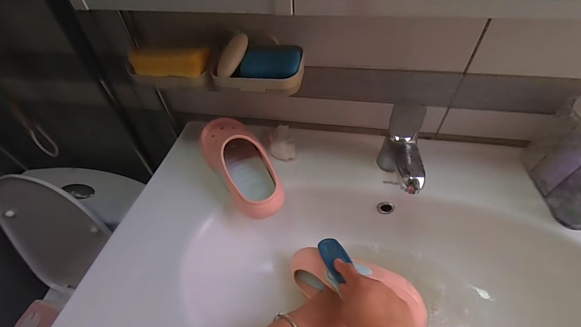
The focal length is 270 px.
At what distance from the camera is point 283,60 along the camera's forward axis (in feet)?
1.25

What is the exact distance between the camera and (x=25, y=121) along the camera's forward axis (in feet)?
1.92

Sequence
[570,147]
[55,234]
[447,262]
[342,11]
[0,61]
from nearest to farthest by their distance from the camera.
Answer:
1. [342,11]
2. [570,147]
3. [447,262]
4. [0,61]
5. [55,234]

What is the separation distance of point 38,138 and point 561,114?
993 mm

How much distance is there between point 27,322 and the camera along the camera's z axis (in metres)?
0.72

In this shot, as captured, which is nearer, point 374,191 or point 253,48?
point 253,48

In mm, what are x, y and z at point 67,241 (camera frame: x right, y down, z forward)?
(-633, 221, 772)

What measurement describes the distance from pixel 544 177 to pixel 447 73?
0.720 feet

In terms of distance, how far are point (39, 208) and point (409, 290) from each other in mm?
857

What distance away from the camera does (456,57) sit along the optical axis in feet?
1.32

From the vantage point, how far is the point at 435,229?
48.3 centimetres

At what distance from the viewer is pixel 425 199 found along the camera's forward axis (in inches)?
19.36

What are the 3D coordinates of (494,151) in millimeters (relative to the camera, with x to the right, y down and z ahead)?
(363, -22, 484)

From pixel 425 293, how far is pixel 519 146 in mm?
304

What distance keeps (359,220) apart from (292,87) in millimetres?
292

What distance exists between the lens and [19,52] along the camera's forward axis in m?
0.54

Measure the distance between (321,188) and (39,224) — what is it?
0.74m

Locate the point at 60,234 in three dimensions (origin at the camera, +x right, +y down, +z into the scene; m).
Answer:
(-0.645, 0.198, 0.764)

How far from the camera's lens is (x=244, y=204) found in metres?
0.40

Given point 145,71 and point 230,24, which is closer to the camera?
point 145,71

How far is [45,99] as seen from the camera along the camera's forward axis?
2.070ft

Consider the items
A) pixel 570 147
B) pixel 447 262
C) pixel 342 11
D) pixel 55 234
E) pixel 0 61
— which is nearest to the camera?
pixel 342 11

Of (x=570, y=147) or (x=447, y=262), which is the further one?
(x=447, y=262)
